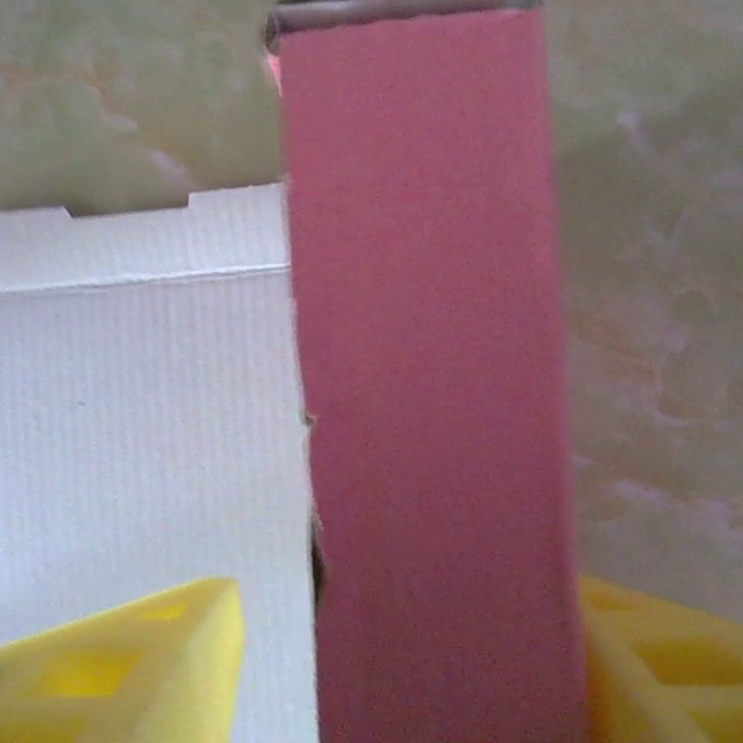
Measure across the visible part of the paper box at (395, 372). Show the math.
Actual size ~ 2.5 cm
Edge pixels: (304, 379), (563, 361)
Size in pixels = sqrt((563 - 304)**2 + (379 - 361)**2) = 260 px
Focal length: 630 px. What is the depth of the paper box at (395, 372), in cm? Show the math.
Depth = focal length * actual size / size in pixels = 630 * 2.5 / 260 = 6.1 cm
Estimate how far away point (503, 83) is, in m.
0.062
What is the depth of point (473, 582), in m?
0.060
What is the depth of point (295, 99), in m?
0.062
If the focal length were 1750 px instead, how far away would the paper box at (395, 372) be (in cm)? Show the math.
Depth = focal length * actual size / size in pixels = 1750 * 2.5 / 260 = 16.8 cm
